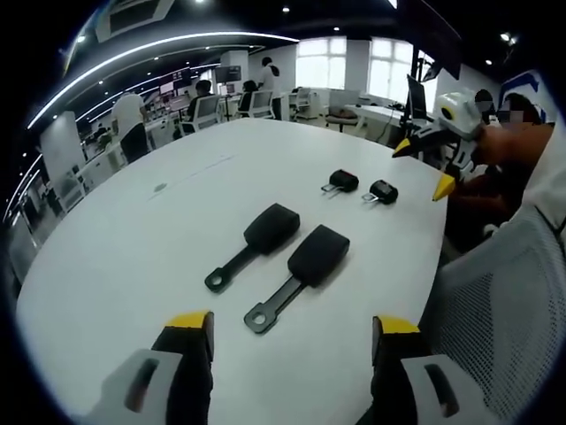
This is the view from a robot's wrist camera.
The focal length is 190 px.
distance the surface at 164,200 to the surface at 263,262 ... 11.4in.
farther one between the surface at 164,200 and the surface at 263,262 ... The surface at 164,200.
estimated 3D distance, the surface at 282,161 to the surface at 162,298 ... 15.9in.
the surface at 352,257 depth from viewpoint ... 9.6in.
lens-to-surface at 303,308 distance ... 7.6in.
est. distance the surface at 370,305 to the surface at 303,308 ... 3.1in.
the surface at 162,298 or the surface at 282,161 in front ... The surface at 162,298.
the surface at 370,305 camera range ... 7.5in.
